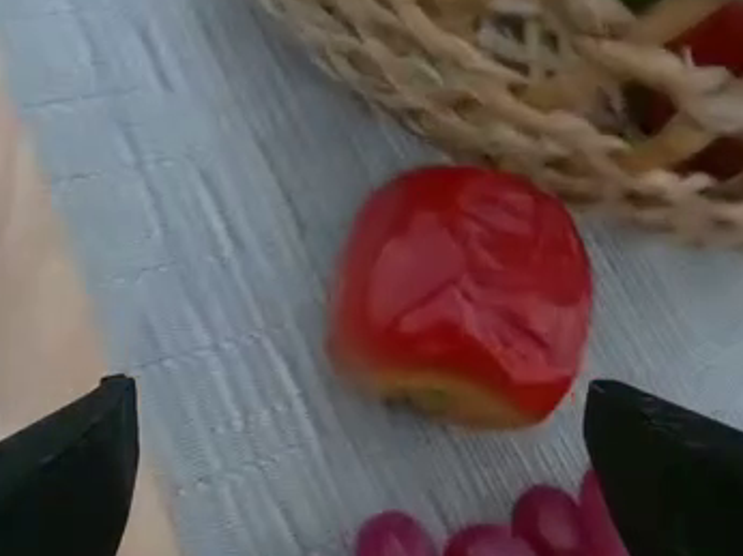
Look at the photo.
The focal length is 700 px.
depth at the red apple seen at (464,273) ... 0.14 metres
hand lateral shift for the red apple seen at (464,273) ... 0.02 metres right
